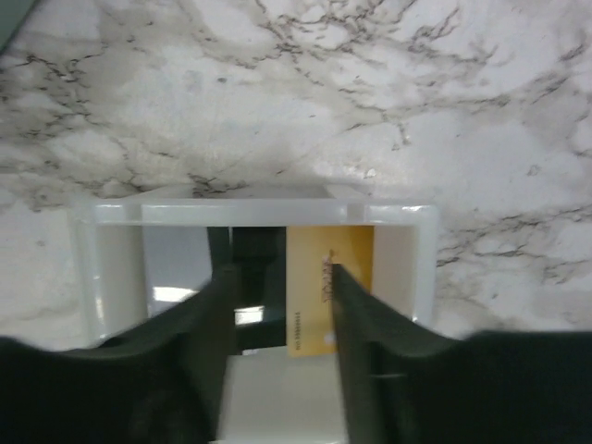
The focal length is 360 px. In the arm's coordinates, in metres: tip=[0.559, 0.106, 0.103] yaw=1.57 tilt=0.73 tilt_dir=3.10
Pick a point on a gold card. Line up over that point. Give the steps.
Gold card: at (313, 247)
Spot straight below the gripper: (285, 242)
Error right in the picture: about 0.016 m
Error up in the picture: about -0.003 m
Picture right, in the arm's axes = (cos(yaw), sin(yaw)) = (cos(1.57), sin(1.57)) = (0.001, 1.000)
Picture up, in the arm's axes = (-sin(yaw), cos(yaw)) = (-1.000, 0.001)
Move = error right * picture right + error up * picture up = 0.016 * (0.001, 1.000) + (-0.003) * (-1.000, 0.001) = (0.003, 0.016) m
New position = tip + move = (0.559, 0.106) + (0.003, 0.016) = (0.562, 0.122) m
Length of the move = sqrt(0.003^2 + 0.016^2) = 0.016 m
Already lined up (within 0.02 m)? 0.016 < 0.02, so yes
